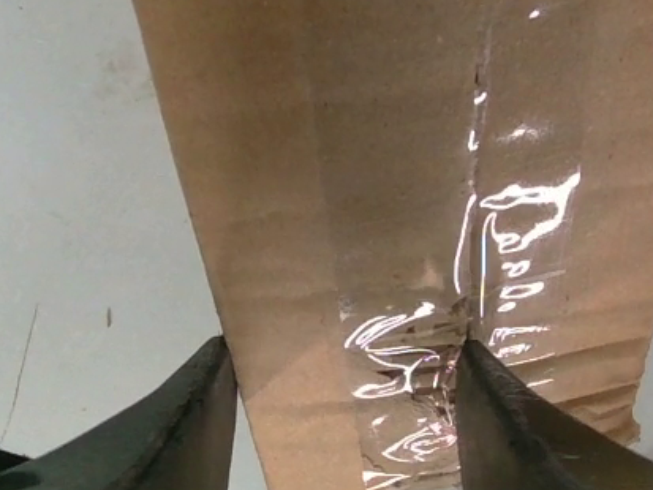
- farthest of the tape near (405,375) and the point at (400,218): the tape near (405,375)
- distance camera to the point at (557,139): 4.8 in
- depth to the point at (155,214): 9.7 in
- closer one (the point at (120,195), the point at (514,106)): the point at (514,106)
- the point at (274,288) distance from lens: 5.1 in
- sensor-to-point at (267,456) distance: 6.2 in
